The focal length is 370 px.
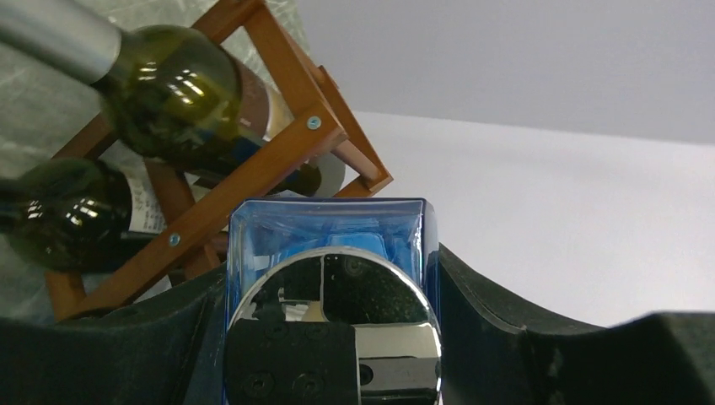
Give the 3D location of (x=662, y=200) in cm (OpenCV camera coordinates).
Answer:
(38.9, -0.1, 47.2)

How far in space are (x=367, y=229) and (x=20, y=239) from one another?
20.5cm

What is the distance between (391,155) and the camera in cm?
59.8

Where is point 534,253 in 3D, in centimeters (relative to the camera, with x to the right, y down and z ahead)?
(21.6, 6.7, 46.0)

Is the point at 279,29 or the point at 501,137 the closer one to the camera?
the point at 279,29

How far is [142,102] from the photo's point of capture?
0.17 metres

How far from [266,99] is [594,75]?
472 millimetres

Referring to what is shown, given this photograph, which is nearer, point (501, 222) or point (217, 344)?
point (217, 344)

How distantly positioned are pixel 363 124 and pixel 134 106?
50.7 cm

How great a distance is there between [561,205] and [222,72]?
462 mm

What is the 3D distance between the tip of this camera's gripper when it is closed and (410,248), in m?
0.04

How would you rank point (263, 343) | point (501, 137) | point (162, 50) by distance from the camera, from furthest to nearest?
point (501, 137) → point (162, 50) → point (263, 343)

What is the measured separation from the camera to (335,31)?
0.56 m

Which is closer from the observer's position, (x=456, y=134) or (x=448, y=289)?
(x=448, y=289)

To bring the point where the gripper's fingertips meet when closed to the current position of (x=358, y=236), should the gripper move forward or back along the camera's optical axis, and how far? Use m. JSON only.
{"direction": "back", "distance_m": 0.035}

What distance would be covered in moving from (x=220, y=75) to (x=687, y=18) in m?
0.51

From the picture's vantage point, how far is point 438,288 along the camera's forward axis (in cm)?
11.8

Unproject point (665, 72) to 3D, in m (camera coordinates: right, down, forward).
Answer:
(0.379, -0.161, 0.455)

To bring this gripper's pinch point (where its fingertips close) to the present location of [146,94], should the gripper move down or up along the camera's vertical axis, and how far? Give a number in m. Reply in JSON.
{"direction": "up", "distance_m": 0.067}

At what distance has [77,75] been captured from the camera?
0.15m

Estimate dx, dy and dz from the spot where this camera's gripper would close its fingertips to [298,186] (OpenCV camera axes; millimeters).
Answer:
(-41, -29, 111)

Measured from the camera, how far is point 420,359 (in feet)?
0.30

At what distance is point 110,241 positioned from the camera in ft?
0.72

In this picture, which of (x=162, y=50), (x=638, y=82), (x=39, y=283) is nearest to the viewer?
(x=162, y=50)

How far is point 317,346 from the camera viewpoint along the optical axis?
8.7 cm

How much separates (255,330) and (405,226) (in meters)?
0.05

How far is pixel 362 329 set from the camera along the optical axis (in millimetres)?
93
